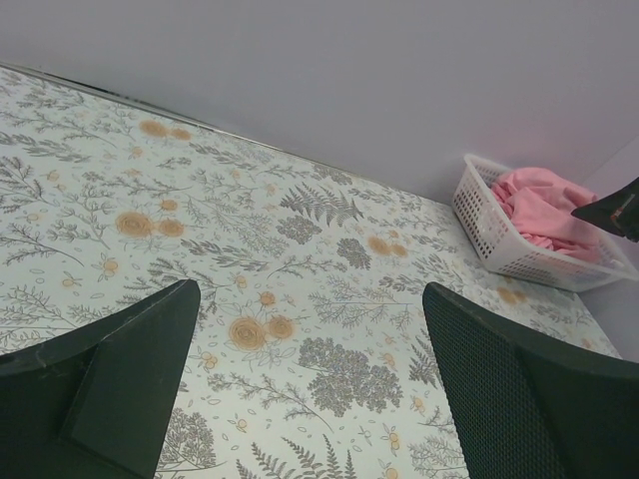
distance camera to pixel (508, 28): 62.4 cm
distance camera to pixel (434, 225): 75.2 cm
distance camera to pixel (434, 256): 67.5 cm
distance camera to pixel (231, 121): 68.0 cm
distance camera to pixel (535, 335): 9.1 cm
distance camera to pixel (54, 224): 40.3 cm
